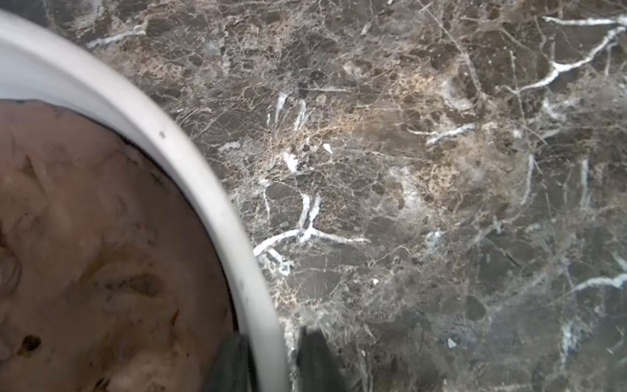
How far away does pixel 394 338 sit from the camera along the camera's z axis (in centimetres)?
27.6

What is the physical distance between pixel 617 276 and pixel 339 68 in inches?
10.90

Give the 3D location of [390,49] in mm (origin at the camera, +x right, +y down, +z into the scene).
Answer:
(64, -117, 300)

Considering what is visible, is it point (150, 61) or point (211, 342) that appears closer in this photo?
point (211, 342)

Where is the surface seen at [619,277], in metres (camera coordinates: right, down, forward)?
(0.246, 0.058, 0.334)

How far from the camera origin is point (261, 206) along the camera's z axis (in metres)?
0.258

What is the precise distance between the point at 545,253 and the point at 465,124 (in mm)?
114

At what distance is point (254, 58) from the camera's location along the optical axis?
0.876ft

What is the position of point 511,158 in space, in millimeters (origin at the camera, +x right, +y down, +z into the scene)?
(163, -32, 319)

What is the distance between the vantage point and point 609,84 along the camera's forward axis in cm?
35.7

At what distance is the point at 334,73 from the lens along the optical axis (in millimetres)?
284

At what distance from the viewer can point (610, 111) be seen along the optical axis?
35.4 cm

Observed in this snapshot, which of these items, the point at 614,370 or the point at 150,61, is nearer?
the point at 150,61

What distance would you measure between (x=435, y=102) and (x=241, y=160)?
0.168 m

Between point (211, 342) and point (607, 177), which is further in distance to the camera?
point (607, 177)

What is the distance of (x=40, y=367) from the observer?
0.116m

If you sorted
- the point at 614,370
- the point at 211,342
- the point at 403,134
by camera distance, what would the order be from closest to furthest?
the point at 211,342 → the point at 403,134 → the point at 614,370

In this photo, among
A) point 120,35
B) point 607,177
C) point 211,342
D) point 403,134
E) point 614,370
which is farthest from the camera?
point 607,177

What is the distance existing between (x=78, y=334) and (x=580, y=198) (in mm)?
372

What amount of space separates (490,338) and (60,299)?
28.5cm

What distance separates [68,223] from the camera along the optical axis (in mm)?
122

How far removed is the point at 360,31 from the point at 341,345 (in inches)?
8.93

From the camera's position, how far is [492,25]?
33.0 cm
